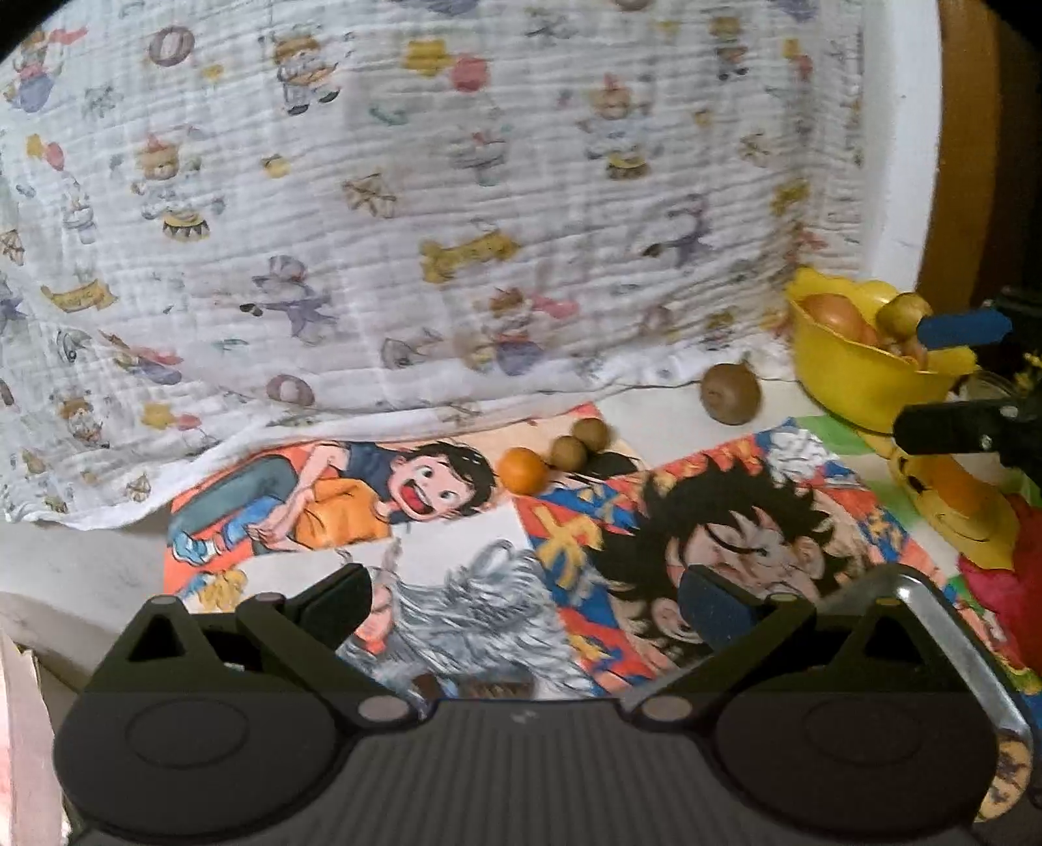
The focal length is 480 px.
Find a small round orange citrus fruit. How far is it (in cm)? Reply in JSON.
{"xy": [521, 470], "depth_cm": 33.7}
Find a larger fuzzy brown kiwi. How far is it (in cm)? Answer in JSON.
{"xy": [730, 394], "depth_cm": 38.4}
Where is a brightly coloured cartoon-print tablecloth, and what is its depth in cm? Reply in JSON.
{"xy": [652, 521], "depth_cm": 32.2}
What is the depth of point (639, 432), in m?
0.401
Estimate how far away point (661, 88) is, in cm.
27.3
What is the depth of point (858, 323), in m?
0.351
